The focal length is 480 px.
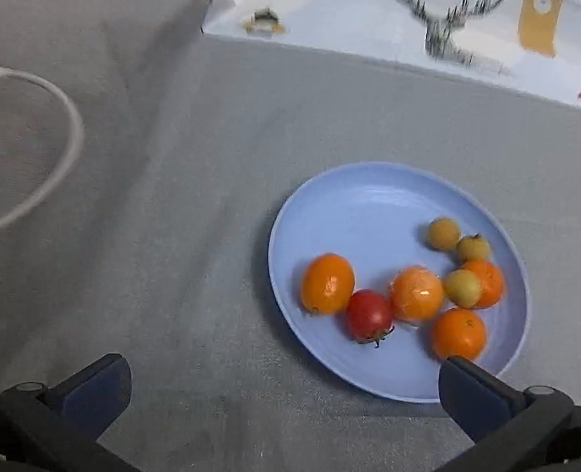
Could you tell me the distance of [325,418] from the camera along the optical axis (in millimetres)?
270

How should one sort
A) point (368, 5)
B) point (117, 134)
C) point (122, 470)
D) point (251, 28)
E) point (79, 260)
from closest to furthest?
point (122, 470)
point (79, 260)
point (117, 134)
point (251, 28)
point (368, 5)

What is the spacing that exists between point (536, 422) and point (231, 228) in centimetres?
28.7

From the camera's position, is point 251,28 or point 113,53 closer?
point 113,53

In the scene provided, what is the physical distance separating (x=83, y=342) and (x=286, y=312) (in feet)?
0.424

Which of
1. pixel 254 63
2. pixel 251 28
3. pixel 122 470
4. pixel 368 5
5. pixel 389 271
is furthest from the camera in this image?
pixel 368 5

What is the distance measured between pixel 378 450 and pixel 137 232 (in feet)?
0.729

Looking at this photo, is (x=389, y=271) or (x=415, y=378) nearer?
(x=415, y=378)

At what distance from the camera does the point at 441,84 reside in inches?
19.87

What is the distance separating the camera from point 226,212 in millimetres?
357

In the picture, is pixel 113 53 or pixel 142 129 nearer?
pixel 113 53

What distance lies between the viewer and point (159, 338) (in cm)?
28.8

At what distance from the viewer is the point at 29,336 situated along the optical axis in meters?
0.220

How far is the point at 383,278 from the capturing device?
13.16 inches

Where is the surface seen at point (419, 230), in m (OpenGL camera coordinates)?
(0.101, 0.005, -0.363)

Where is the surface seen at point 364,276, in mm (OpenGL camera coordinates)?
(52, -28, -334)

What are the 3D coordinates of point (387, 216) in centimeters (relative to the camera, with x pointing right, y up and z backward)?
(7.6, 1.6, -36.7)

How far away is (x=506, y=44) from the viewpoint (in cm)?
57.8

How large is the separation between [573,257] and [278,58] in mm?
362

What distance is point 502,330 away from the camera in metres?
0.313

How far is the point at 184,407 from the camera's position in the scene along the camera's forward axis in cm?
26.2

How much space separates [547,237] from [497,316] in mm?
121

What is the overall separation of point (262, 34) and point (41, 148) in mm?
366
